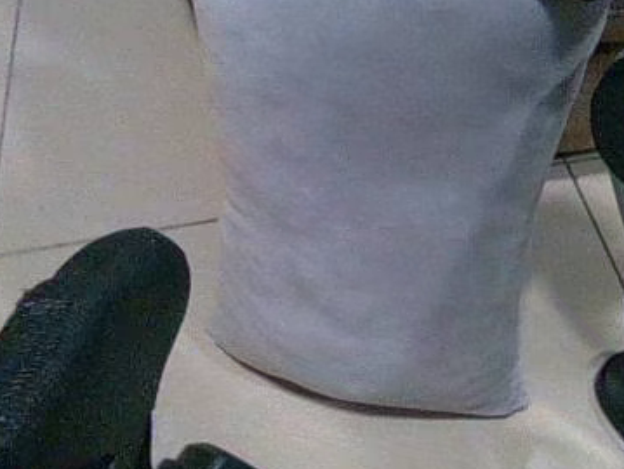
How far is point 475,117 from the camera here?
388 millimetres

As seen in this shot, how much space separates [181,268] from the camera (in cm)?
10.1

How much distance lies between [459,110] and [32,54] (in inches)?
23.66

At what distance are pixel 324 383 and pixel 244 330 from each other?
76 mm

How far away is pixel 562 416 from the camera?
0.584 meters

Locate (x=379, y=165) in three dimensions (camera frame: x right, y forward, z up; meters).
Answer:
(0.040, 0.409, 0.040)

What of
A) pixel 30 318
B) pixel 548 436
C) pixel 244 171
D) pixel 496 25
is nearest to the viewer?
pixel 30 318

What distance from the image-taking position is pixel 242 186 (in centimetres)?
46.5

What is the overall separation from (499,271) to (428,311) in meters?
0.056

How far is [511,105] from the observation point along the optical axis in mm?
384

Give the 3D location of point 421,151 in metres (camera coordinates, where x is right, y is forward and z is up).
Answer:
(0.063, 0.401, 0.047)

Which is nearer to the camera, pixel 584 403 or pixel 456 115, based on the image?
pixel 456 115

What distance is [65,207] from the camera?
700 mm

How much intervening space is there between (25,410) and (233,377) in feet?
1.800

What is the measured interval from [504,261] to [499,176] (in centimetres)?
7.6

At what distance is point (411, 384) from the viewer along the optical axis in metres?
0.550

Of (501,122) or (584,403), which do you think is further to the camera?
(584,403)

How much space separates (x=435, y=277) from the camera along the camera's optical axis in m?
0.464

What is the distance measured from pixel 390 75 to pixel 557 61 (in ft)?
0.293

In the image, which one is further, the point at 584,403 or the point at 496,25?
the point at 584,403

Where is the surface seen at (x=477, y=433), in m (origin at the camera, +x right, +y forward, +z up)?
(0.136, 0.577, -0.162)

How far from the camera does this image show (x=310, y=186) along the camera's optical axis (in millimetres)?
430

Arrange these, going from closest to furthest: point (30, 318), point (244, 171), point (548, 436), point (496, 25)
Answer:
point (30, 318)
point (496, 25)
point (244, 171)
point (548, 436)
